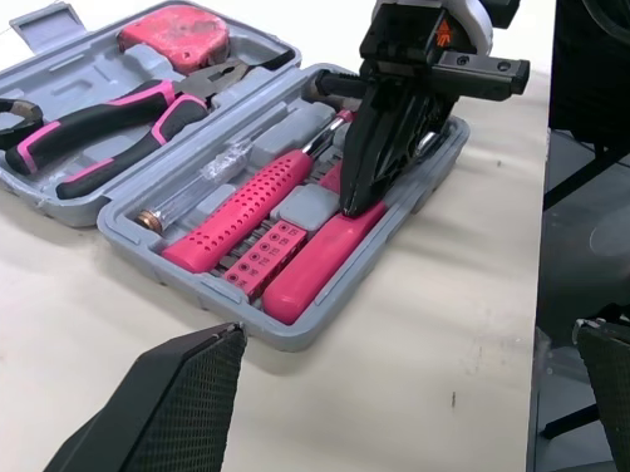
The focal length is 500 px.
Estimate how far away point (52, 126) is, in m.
0.25
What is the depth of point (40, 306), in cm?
22.0
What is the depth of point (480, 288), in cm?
25.9
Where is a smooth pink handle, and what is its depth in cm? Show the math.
Position in the image: (319, 252)
Endpoints: (307, 243), (338, 269)
Span in the image = sqrt((338 - 307)^2 + (269 - 243)^2) = 40 px
Actual span: about 2.0 cm
Distance = focal length * actual span / span in the image = 500 * 2.0 / 40 = 25.0 cm
